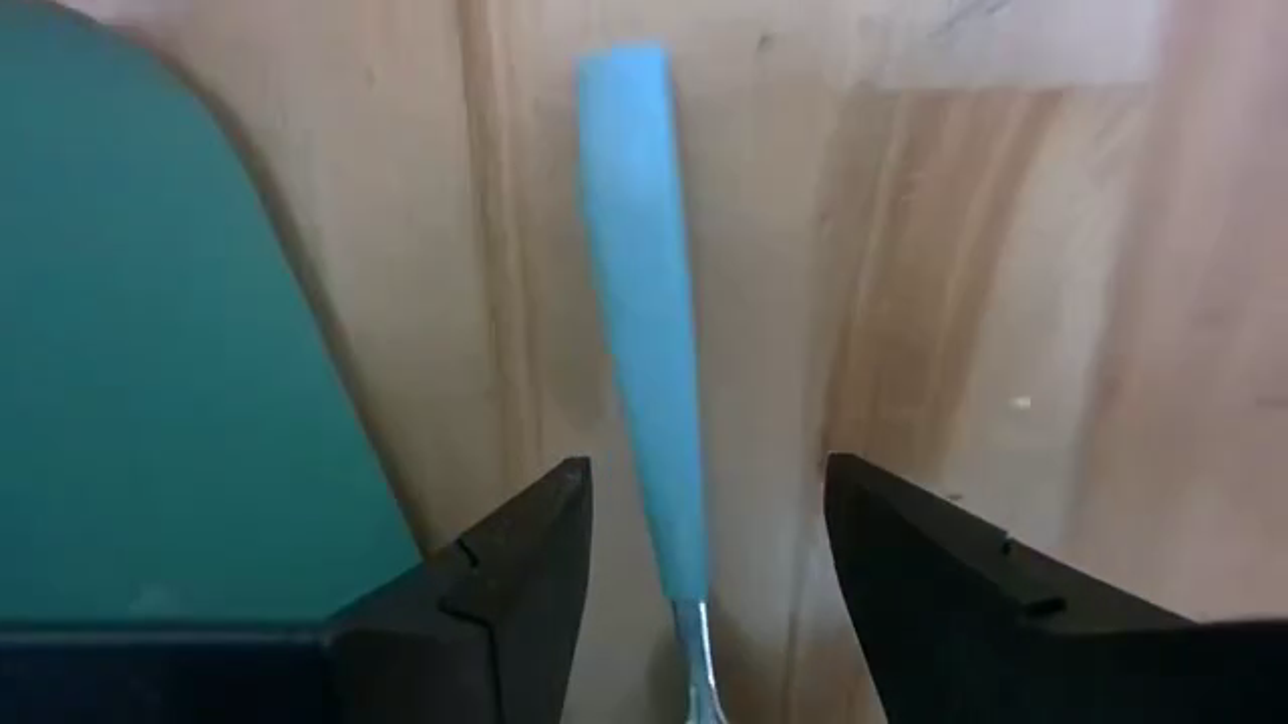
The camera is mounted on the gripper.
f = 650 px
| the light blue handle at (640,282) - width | 0.5 inches |
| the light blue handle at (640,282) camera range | 3.9 inches |
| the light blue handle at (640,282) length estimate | 3.6 inches |
